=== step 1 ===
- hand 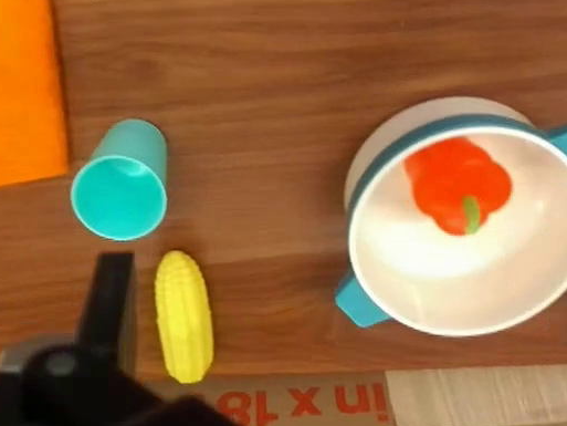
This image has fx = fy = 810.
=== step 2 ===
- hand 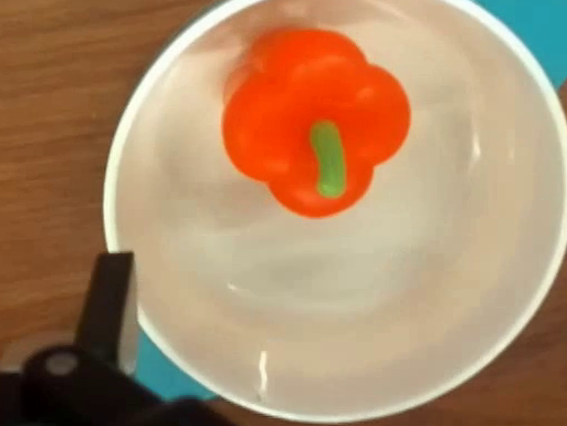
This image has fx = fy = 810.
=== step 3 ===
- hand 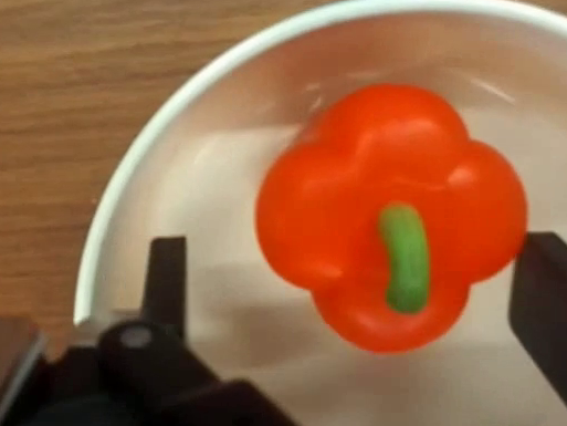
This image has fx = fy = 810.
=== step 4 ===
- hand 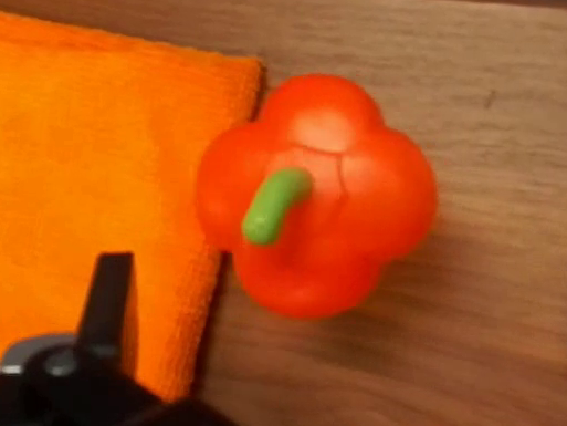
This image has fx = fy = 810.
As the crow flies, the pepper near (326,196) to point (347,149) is 11 millimeters.
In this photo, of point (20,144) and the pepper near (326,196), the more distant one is point (20,144).
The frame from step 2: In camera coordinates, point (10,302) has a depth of 299 millimeters.
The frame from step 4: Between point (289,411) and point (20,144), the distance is 112 millimeters.
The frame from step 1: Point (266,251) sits 524 millimeters from the camera.
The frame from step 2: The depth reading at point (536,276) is 237 millimeters.
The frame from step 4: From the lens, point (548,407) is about 211 millimeters away.
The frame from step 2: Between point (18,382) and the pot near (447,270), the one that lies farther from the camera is the pot near (447,270).
